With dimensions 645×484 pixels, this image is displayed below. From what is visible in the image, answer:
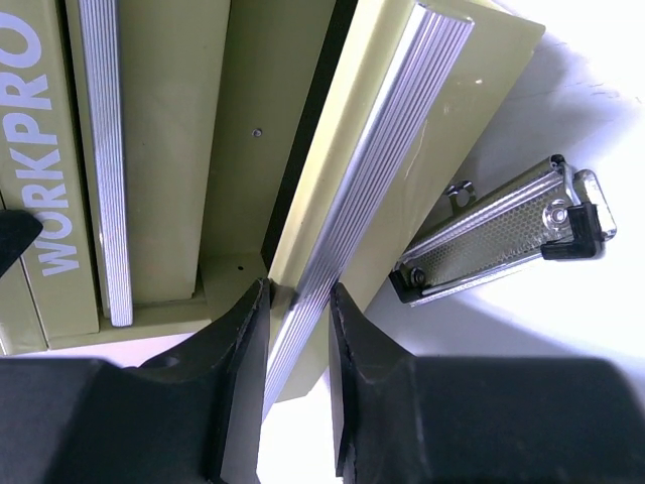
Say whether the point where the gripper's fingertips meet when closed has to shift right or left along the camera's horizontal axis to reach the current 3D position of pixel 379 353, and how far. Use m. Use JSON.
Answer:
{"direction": "right", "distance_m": 0.018}

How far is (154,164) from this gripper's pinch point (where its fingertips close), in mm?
111

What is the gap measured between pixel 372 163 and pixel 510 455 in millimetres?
86

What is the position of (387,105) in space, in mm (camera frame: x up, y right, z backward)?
(34, 15, -93)

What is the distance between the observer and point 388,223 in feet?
0.456

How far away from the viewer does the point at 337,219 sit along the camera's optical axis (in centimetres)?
11.6

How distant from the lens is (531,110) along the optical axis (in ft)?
0.426

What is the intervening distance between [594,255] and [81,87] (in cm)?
19.5

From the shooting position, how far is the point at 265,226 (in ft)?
0.984

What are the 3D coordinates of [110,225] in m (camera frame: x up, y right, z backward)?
(0.012, -0.112, -0.206)

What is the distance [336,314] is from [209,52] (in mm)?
134

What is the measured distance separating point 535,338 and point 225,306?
211 millimetres

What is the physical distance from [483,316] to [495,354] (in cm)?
1.5

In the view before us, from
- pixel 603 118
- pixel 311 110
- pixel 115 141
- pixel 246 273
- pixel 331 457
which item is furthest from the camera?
pixel 246 273

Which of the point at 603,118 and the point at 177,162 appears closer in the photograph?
the point at 603,118

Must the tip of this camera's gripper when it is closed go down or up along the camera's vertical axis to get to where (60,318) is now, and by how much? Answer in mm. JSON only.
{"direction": "down", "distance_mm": 27}

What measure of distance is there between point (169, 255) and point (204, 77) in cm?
11.7

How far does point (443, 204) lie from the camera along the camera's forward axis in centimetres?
16.8

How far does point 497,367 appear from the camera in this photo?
3.4 centimetres

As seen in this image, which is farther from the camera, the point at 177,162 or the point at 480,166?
the point at 177,162

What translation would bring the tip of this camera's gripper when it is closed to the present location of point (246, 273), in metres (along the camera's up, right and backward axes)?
(-0.003, -0.053, -0.157)

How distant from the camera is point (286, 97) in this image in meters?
0.234

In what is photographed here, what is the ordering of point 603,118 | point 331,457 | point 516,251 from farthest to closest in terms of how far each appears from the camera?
point 516,251 → point 603,118 → point 331,457

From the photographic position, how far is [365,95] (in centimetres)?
9.5

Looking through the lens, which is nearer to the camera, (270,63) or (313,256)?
(313,256)

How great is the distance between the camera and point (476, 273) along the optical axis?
0.152 m

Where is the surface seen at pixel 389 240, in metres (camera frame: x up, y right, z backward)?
(0.003, 0.025, -0.148)
